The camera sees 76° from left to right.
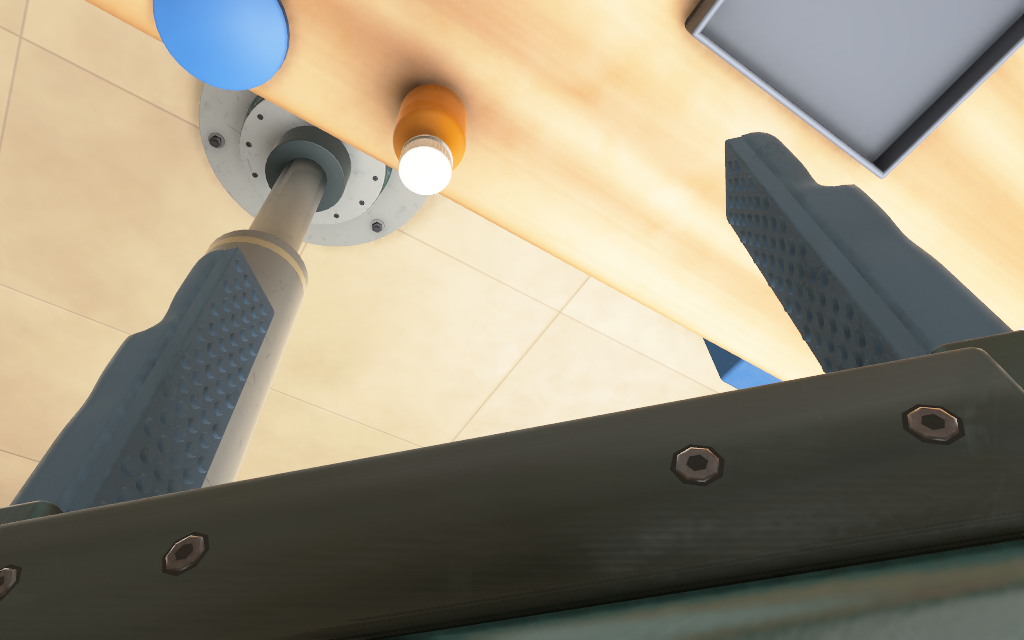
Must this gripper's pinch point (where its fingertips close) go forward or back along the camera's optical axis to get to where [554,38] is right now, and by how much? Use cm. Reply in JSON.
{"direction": "forward", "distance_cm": 12.5}

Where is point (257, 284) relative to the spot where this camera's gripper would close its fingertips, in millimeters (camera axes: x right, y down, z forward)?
(-54, 12, 4)

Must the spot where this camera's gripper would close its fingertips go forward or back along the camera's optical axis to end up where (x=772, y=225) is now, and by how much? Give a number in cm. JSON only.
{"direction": "back", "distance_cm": 3.4}

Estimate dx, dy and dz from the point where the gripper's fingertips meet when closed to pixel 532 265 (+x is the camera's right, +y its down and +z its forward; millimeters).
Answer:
(47, -85, 1113)

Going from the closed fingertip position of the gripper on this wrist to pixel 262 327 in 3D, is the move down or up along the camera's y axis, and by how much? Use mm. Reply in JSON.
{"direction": "down", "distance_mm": 22}

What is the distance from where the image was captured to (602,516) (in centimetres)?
5.7

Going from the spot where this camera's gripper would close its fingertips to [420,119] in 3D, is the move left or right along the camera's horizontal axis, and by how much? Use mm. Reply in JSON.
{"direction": "left", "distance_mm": 29}

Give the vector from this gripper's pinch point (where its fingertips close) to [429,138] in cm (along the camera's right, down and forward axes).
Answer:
(-2.5, -4.9, 9.7)

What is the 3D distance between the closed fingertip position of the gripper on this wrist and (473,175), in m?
0.17

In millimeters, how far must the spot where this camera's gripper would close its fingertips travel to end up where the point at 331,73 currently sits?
171

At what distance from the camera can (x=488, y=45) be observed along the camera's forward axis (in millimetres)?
276

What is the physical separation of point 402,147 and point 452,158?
0.02m

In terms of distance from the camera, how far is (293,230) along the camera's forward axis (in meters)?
0.80

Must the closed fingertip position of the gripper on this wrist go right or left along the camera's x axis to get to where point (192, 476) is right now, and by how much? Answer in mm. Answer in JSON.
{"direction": "left", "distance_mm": 50}

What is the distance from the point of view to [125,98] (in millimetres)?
1044

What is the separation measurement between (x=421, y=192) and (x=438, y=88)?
2.26 inches

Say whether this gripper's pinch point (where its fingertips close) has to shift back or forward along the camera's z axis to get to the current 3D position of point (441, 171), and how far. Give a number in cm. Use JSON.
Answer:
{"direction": "forward", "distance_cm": 9.5}

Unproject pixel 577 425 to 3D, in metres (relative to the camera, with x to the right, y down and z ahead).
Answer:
(0.007, 0.011, 0.066)

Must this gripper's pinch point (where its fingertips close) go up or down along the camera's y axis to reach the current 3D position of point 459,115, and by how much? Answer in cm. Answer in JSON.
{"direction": "up", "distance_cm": 6.5}
